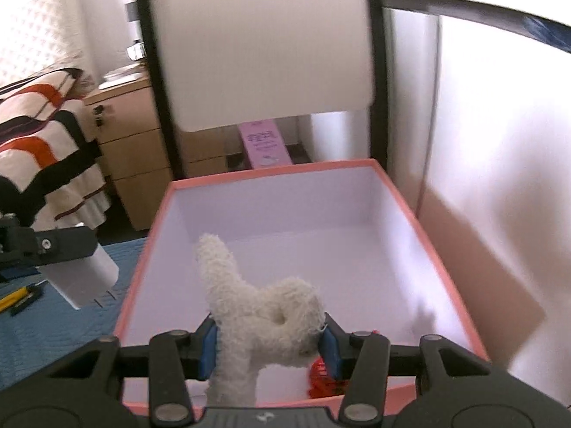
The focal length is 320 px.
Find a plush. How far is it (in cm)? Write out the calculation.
Location: (262, 317)
Endpoints: (215, 321), (324, 314)
Apparent size = sqrt((324 - 215)**2 + (321 - 314)**2) = 109 px
Physical size ~ 4.2 cm
Distance from the camera = focal length * physical size / apparent size = 320 * 4.2 / 109 = 12.3 cm
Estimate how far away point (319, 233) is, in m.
0.510
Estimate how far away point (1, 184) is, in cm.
55.0
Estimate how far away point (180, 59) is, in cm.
38.1
